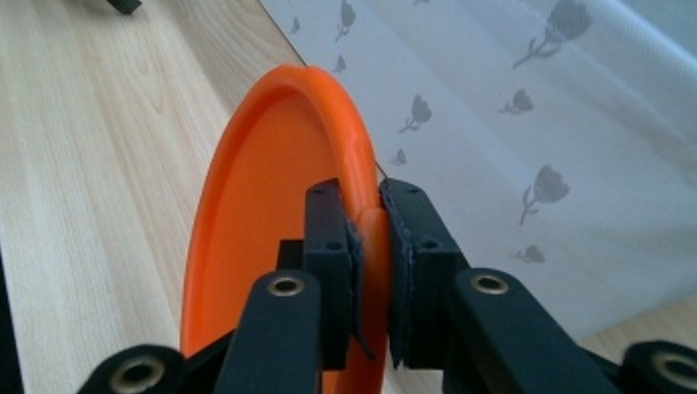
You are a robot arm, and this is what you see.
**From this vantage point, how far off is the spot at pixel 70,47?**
0.37 meters

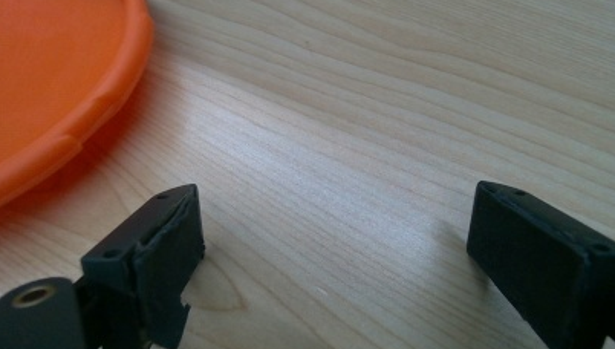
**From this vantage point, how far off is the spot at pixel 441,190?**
0.11 meters

